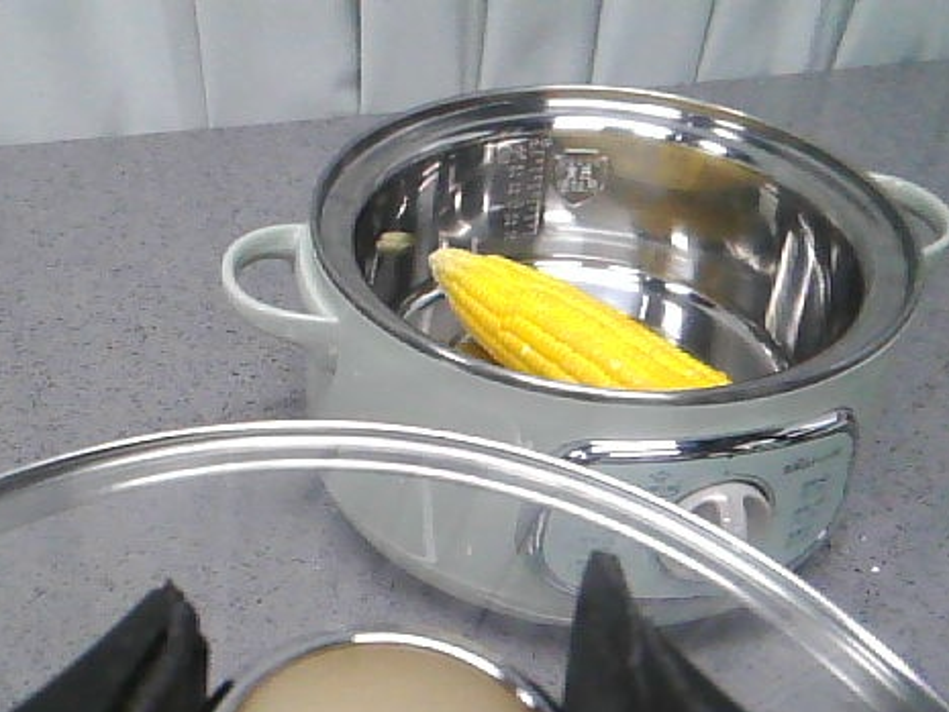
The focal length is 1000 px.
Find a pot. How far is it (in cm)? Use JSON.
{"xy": [776, 260], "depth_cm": 44.4}
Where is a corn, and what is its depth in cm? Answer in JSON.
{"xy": [535, 321], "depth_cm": 42.0}
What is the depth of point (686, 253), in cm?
48.7
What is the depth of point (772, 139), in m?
0.45
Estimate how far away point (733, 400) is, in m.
0.32
